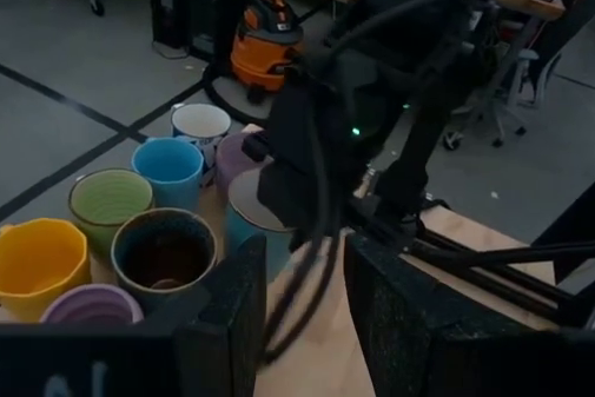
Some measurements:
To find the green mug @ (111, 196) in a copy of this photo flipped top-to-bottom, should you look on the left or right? left
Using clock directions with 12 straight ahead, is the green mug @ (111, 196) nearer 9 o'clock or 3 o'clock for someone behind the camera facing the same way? 9 o'clock
